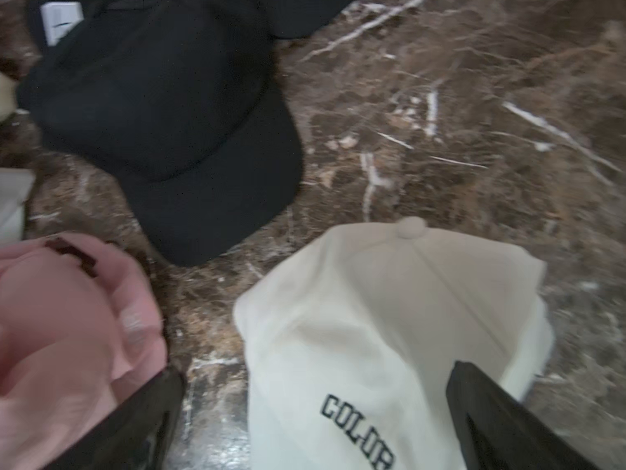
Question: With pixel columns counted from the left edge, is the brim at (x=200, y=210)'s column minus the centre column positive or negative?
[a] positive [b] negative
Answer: [b]

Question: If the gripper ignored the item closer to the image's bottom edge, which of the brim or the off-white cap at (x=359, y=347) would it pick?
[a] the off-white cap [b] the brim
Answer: [b]

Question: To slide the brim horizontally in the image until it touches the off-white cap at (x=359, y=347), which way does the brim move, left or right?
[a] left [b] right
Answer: [b]

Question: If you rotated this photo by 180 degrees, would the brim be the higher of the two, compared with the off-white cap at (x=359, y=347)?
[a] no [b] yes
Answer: [a]

